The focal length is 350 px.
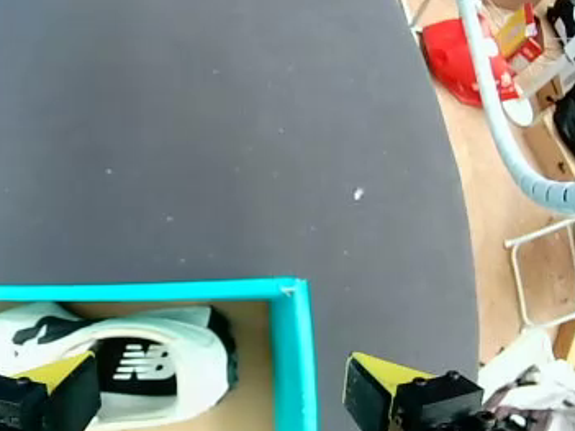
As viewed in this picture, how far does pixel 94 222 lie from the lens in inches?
11.95

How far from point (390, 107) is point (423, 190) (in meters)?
0.103

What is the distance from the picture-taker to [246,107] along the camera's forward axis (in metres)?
0.354

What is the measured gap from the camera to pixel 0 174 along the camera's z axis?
0.969 feet

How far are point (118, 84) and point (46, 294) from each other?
27.3 centimetres

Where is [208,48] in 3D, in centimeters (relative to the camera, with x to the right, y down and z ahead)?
(-8.5, -19.7, 36.5)

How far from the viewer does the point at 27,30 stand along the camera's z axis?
34.1 centimetres

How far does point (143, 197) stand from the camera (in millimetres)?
317

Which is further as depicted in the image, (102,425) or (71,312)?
(71,312)

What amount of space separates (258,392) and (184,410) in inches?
4.74

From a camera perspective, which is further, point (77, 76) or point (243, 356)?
point (77, 76)

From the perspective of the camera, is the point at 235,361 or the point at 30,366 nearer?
the point at 30,366

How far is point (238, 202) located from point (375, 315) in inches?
6.91

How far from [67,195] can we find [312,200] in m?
0.251

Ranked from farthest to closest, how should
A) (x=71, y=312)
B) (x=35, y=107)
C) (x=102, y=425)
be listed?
1. (x=35, y=107)
2. (x=71, y=312)
3. (x=102, y=425)

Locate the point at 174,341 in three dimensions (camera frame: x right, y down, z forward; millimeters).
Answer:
(-71, 82, 204)

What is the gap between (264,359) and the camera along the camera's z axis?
0.981 feet

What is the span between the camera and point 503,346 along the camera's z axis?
115.7 cm

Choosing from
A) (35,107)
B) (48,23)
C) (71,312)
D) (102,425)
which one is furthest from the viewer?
(48,23)

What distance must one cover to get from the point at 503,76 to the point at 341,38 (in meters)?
1.205

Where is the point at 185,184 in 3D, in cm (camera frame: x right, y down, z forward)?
(-9.8, -3.1, 32.6)

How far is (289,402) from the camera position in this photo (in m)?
0.215

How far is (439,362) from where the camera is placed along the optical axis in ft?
1.072
